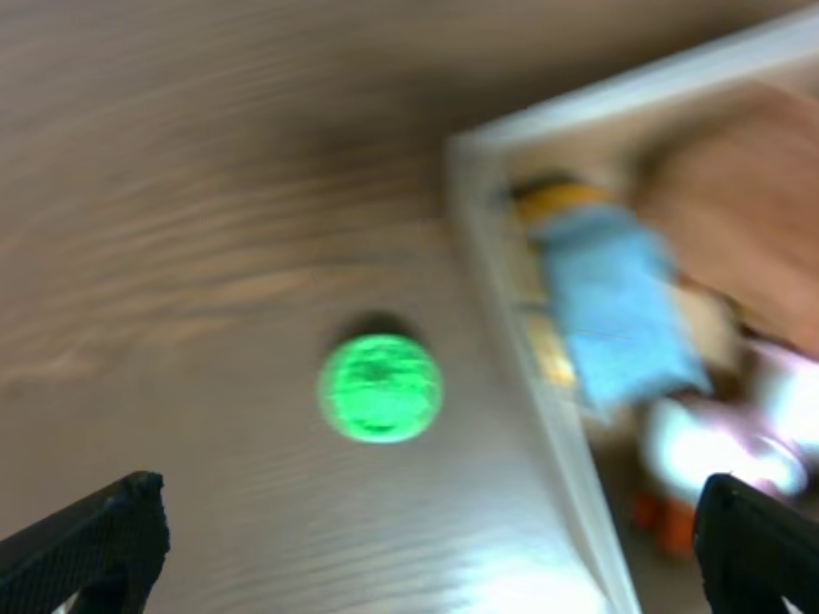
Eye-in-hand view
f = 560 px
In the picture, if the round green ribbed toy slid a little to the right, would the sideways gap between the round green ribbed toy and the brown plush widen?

No.

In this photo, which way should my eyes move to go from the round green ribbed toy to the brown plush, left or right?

Right.

